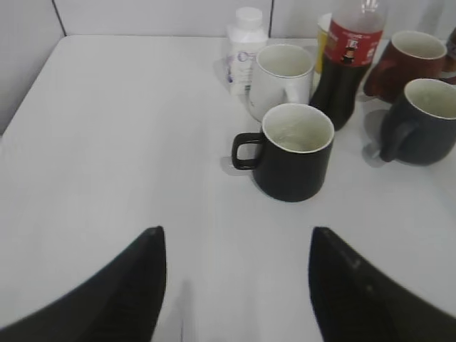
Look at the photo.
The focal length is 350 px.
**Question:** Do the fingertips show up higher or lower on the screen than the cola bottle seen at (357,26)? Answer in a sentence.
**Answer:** In the image, the fingertips appear lower than the cola bottle seen at (357,26).

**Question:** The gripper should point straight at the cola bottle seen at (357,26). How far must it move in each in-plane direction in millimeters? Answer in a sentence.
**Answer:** The move is 139 mm to the right and 72 mm up.

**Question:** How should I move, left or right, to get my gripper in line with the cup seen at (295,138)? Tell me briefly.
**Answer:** Right, as far as I can tell.

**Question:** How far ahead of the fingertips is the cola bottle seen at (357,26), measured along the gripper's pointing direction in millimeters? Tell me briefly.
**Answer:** About 322 mm along the axis.

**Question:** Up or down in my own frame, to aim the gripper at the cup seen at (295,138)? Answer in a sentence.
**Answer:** To aim directly at the cup seen at (295,138), the end effector must shift, in its own frame, down.

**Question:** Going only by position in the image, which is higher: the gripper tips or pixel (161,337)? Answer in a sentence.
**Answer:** The gripper tips are higher in the image.

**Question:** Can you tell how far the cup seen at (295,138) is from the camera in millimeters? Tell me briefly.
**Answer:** About 442 mm.

